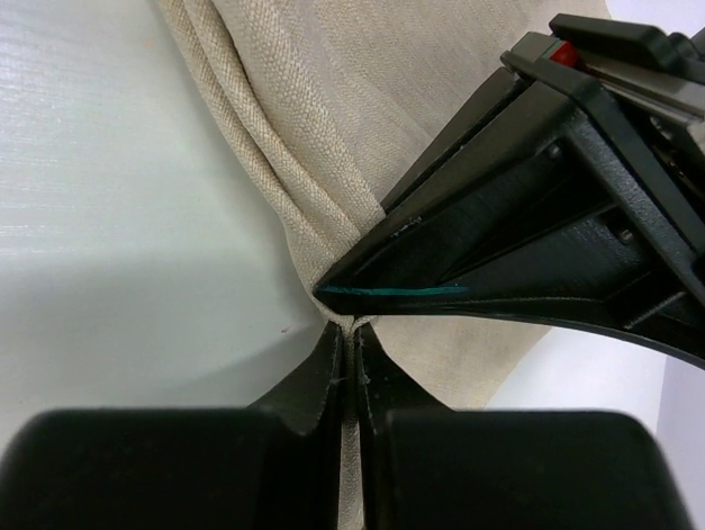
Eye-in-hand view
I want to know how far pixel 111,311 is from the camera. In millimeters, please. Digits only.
113
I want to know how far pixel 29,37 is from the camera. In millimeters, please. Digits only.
95
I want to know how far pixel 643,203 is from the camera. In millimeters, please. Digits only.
91
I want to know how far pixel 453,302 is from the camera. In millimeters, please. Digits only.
120
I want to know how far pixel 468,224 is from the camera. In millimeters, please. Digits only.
109
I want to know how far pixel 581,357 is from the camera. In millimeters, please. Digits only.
330
